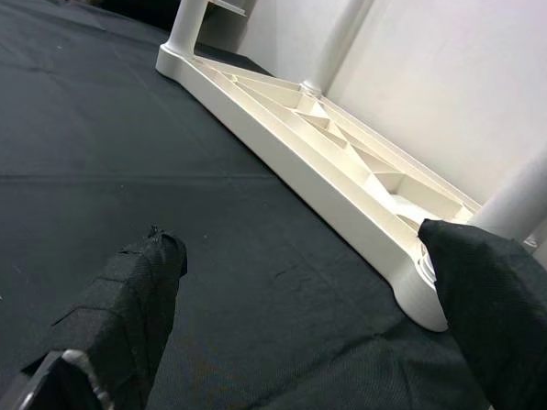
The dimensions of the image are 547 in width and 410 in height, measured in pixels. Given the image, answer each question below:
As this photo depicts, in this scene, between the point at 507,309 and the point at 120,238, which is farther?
the point at 120,238

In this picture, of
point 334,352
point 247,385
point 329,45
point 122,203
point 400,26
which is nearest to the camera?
point 247,385

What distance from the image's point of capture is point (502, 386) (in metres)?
0.071

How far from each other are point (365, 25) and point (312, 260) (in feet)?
2.113

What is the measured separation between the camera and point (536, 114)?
1.921ft

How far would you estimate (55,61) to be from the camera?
43.9cm

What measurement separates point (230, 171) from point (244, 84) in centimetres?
29.3

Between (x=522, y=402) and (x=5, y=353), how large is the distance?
0.622ft

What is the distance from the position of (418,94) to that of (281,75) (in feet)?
1.175

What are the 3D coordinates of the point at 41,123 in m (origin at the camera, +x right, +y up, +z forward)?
(-0.198, 0.070, 0.320)

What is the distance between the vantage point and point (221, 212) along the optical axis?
0.331 metres

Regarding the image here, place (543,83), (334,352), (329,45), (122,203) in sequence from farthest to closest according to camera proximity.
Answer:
1. (329,45)
2. (543,83)
3. (122,203)
4. (334,352)

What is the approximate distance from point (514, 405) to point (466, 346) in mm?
15

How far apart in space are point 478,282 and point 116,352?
73mm

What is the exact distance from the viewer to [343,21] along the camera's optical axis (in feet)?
2.538

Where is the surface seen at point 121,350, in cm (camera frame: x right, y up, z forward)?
(-2.7, -2.6, 6.6)

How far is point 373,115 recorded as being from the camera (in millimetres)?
775

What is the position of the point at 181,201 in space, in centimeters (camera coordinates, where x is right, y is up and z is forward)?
(-7.7, 0.3, 31.7)

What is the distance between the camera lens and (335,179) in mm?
443

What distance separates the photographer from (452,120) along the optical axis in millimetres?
672

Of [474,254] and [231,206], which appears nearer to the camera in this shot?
[474,254]

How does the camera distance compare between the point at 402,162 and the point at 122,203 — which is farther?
the point at 402,162

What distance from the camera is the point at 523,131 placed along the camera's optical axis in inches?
23.53
